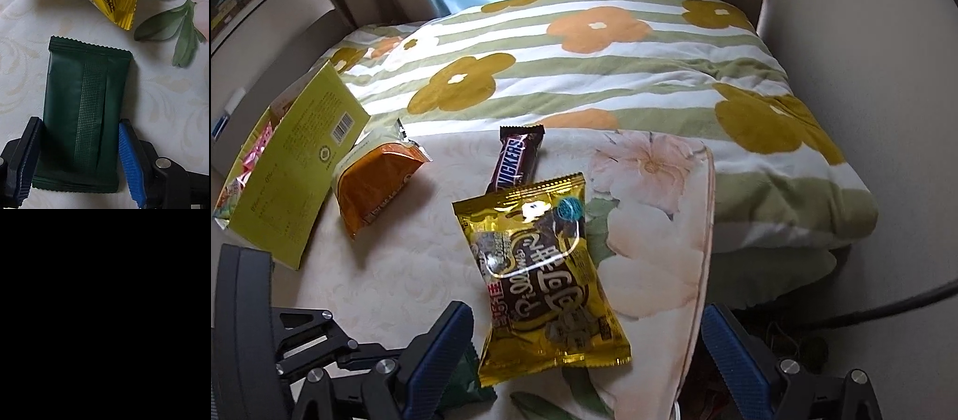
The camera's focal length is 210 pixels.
Need the farther of point (199, 54) and point (103, 126) from the camera.
Answer:
Point (199, 54).
Please tell me the depth of point (163, 132) as seen from the camera. A rough figure will do.
Answer:
13 cm.
Quick one: depth of point (15, 87)? A rough figure will do.
Answer:
13 cm.
closer one? point (106, 104) / point (144, 56)
Answer:
Point (106, 104).
